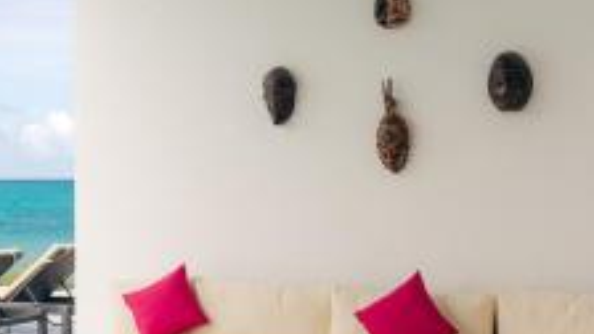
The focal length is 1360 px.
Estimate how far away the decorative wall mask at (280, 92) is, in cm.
795.7
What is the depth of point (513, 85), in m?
7.18
